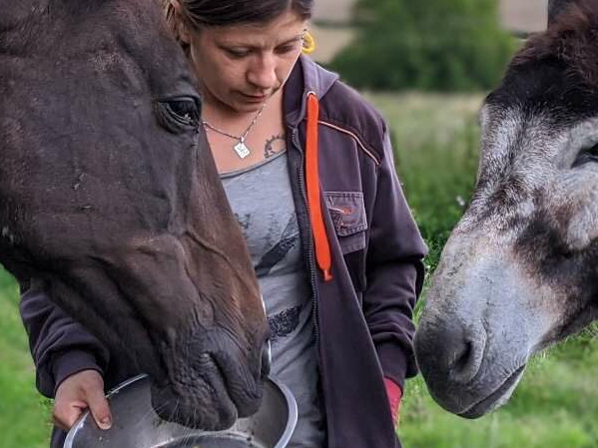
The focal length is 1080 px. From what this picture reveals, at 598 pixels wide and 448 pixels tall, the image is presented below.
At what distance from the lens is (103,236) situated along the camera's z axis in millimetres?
2439

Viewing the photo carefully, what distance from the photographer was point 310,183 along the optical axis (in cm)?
273

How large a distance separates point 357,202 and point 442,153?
551 cm

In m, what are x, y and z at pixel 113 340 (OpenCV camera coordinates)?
(-0.44, 0.27, 2.55)

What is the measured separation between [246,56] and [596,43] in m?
0.84

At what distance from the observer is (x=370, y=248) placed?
2.92 m

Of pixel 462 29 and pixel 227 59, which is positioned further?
pixel 462 29

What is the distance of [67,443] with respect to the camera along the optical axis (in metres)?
2.50

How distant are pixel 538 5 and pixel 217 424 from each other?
1618 cm

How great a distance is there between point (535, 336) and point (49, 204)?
3.75ft

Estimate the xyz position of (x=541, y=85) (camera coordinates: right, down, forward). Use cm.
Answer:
(57, -33, 255)

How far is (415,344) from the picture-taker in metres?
2.48

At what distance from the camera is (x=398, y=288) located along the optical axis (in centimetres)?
290

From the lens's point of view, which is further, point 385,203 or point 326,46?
point 326,46

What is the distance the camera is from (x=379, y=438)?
109 inches

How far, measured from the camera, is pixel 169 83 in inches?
97.2

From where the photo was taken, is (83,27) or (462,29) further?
(462,29)

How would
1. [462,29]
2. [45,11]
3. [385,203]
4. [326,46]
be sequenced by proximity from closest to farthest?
1. [45,11]
2. [385,203]
3. [326,46]
4. [462,29]

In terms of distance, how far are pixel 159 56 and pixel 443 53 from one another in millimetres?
20541

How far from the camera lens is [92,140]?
242 cm

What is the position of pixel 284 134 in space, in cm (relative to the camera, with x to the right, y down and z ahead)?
(-4, -23, 281)

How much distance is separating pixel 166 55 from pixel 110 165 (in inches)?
11.3

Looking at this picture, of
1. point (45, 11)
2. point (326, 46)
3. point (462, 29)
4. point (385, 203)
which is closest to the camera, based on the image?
point (45, 11)
